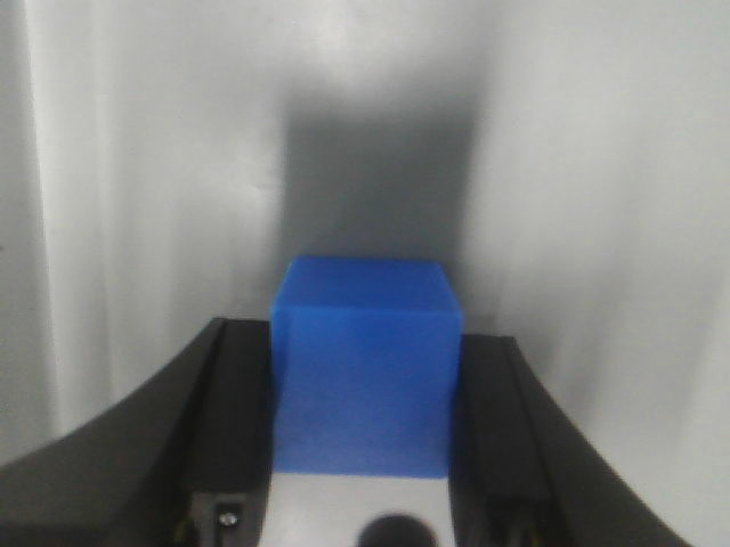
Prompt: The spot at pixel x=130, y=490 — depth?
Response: 6.3 cm

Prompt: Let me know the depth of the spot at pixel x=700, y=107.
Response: 12.9 cm

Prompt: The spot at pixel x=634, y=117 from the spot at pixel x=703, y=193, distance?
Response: 2.5 cm

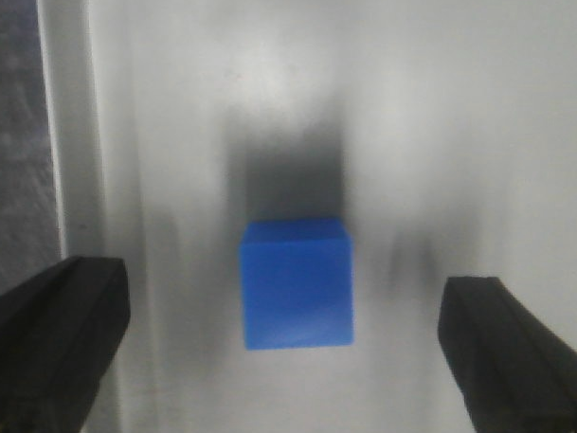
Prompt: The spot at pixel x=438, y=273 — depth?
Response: 18.7 cm

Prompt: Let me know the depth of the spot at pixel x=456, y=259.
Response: 18.6 cm

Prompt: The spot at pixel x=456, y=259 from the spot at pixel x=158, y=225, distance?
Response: 11.6 cm

